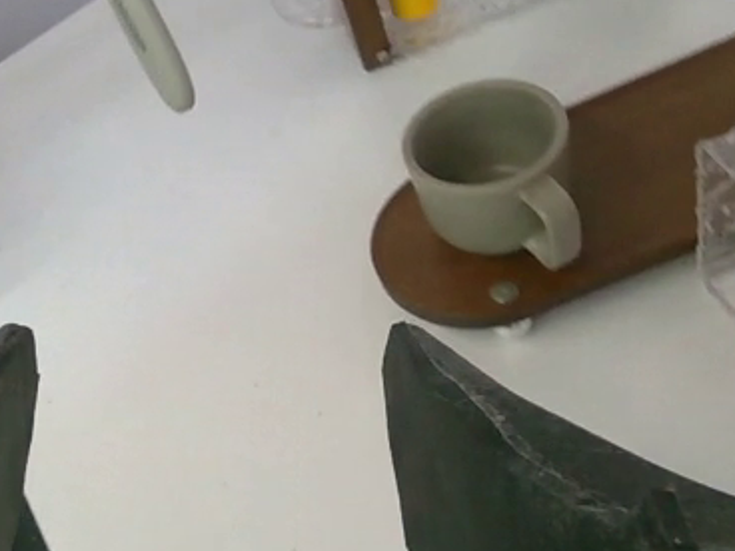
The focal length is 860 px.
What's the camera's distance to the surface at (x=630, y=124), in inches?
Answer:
About 16.6 inches.
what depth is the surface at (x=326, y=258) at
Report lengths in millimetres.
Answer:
The camera is 453 millimetres from the surface at (x=326, y=258).
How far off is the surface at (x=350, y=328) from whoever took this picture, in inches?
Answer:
16.5 inches from the camera.
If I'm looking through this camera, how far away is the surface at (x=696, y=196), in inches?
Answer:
The camera is 15.1 inches from the surface at (x=696, y=196).
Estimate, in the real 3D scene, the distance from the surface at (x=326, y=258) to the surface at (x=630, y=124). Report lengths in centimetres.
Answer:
Close to 15.8 centimetres.
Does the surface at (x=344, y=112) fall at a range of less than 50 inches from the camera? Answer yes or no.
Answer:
yes
